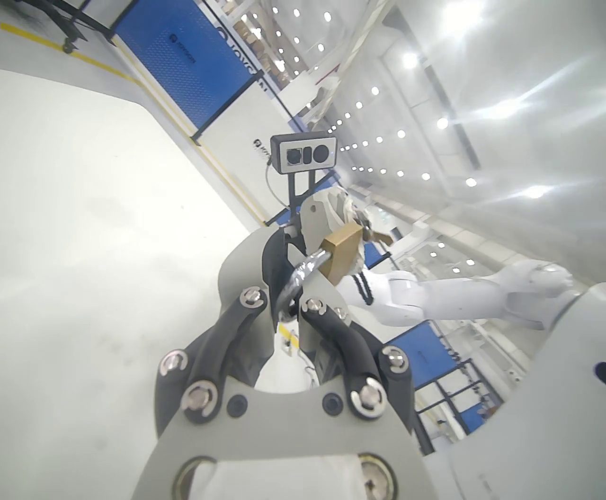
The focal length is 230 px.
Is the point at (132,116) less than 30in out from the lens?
yes

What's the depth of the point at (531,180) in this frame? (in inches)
137.4in

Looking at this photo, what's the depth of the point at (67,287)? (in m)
0.196m

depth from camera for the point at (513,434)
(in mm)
314mm

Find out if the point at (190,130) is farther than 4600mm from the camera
no

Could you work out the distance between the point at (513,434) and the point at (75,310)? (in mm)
604mm

